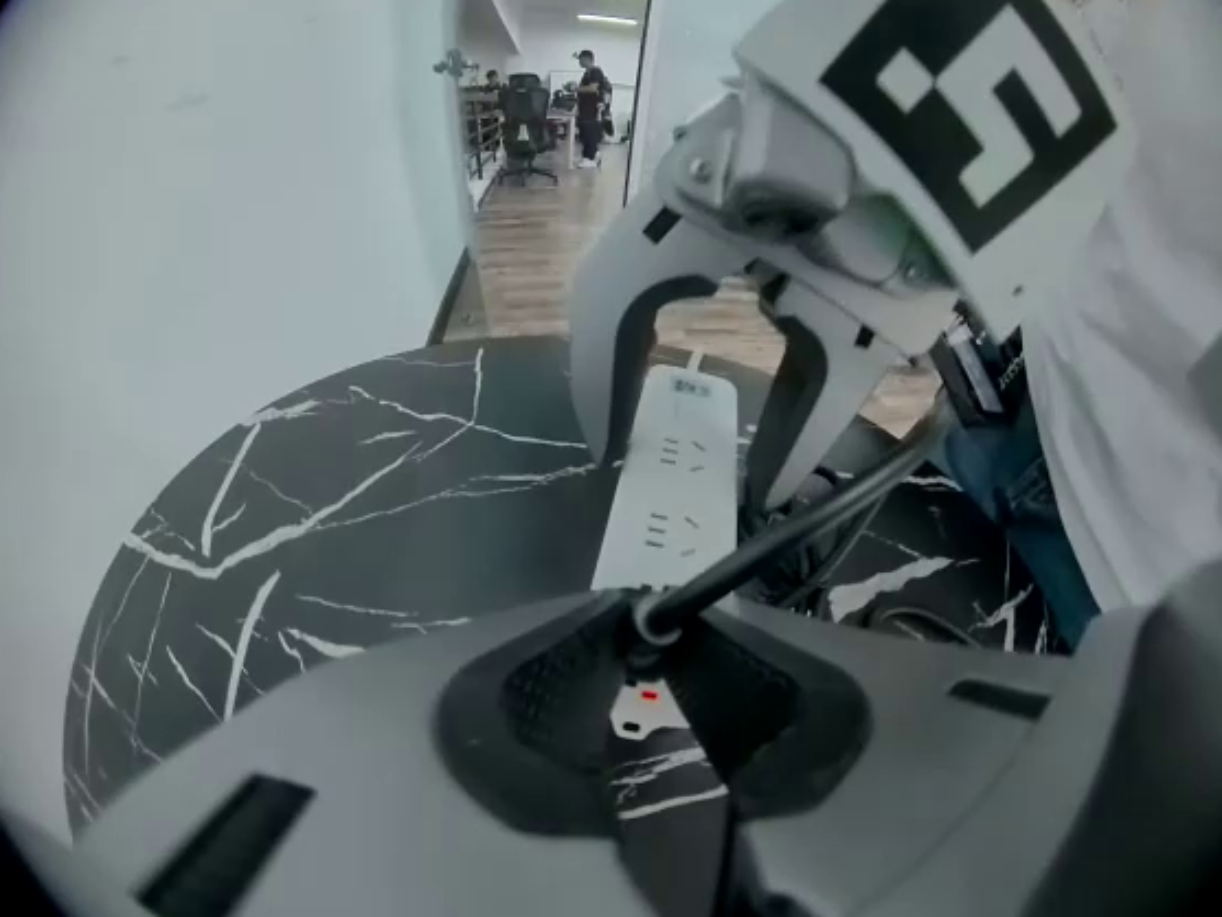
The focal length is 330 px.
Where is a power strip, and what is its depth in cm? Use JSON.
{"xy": [676, 466], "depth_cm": 14.7}
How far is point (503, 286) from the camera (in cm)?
167.3
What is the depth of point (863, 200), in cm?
6.0
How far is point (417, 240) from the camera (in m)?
1.014
